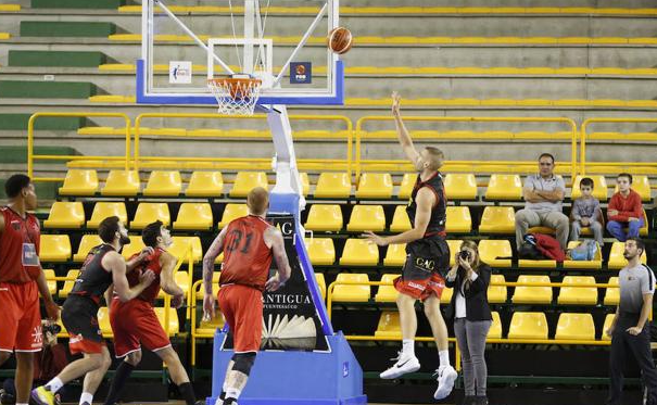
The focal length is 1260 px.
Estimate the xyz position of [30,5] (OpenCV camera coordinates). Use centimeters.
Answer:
(-522, -345, 2216)

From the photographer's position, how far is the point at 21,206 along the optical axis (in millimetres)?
10867

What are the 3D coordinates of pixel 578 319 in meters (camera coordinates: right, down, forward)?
(2.99, 1.40, 15.14)

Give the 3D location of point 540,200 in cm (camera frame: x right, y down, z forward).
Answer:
(271, -3, 1618)

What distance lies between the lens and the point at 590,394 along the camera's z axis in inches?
585

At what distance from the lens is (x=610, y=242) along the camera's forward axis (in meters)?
16.9

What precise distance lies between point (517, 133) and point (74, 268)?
7.52 metres

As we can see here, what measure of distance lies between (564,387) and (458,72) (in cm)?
666

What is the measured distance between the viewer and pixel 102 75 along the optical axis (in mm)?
20743

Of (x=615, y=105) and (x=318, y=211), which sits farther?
(x=615, y=105)

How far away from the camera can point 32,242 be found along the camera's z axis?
35.7 feet

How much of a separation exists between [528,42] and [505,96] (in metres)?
1.09

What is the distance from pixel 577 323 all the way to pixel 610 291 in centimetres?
76

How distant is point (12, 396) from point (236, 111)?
4.55 metres

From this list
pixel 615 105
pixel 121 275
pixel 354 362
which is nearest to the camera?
pixel 121 275

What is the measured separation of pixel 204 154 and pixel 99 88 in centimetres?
228

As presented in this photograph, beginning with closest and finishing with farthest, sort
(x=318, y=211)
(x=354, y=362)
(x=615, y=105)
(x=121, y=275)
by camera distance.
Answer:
(x=121, y=275) → (x=354, y=362) → (x=318, y=211) → (x=615, y=105)

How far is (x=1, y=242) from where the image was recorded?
10694 mm

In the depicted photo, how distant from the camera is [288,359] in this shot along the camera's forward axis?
12.9 meters

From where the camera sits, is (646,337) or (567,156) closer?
(646,337)

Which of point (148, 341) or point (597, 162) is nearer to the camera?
point (148, 341)

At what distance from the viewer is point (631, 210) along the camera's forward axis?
1615cm

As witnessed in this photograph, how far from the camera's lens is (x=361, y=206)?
1660cm
